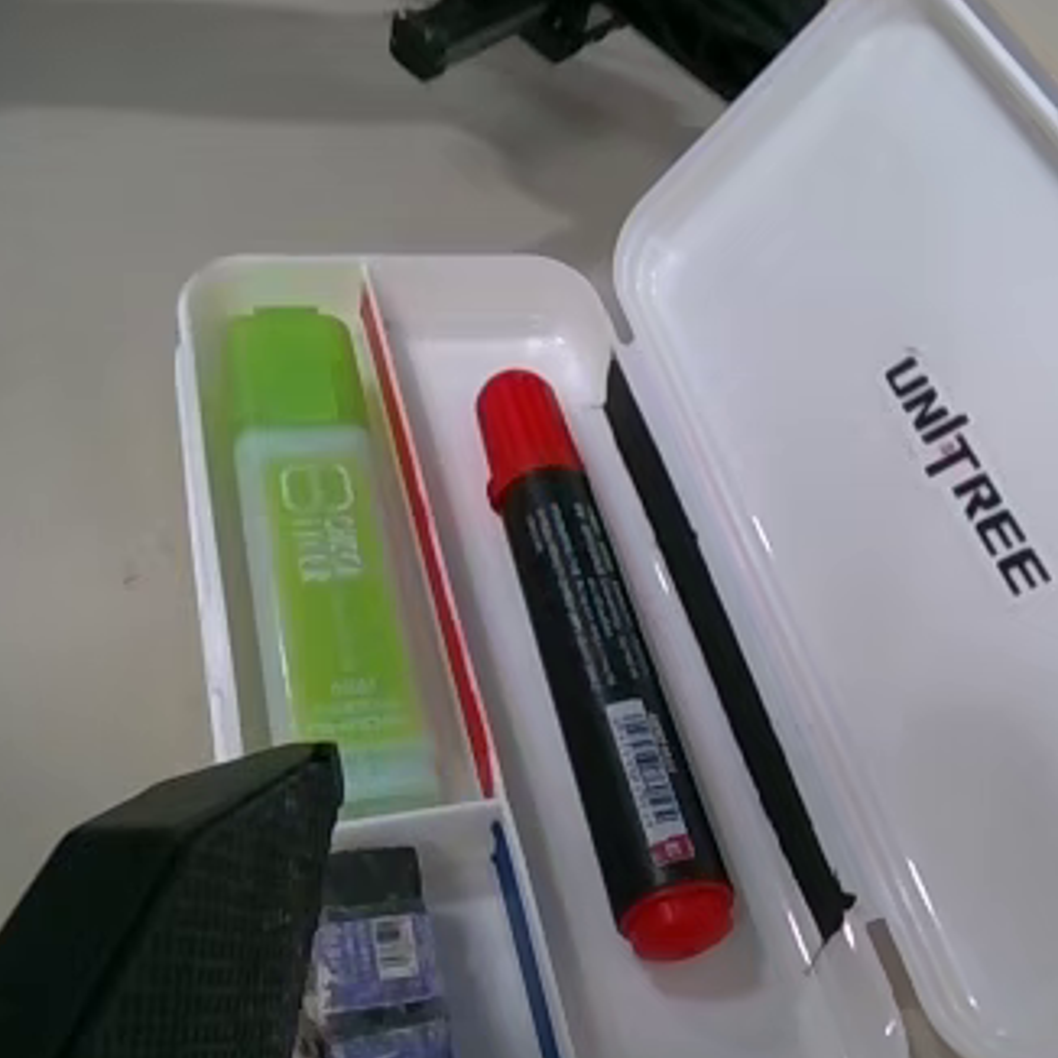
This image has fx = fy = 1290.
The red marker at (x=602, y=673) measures 1.8 centimetres across.
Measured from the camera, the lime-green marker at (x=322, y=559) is 22.7 centimetres away.
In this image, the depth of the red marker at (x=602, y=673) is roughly 22.1 centimetres.
